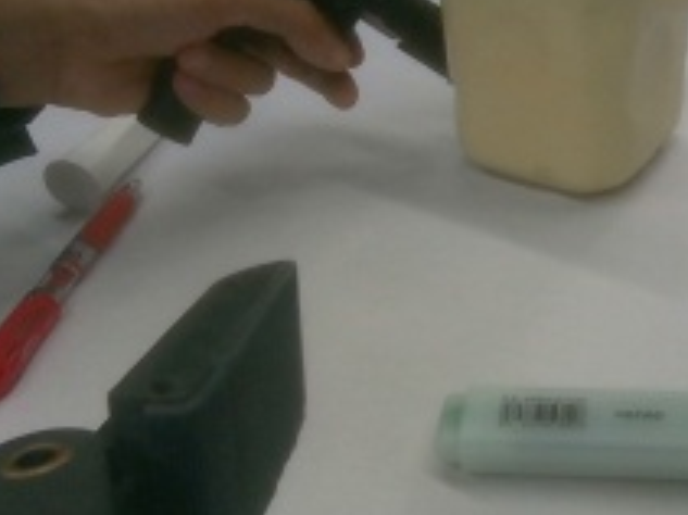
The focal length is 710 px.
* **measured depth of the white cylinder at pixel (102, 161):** 358 millimeters
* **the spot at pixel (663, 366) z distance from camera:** 207 millimeters
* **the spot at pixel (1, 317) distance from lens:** 299 millimeters
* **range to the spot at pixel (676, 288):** 233 millimeters
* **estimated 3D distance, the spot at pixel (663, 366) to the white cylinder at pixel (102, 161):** 271 millimeters
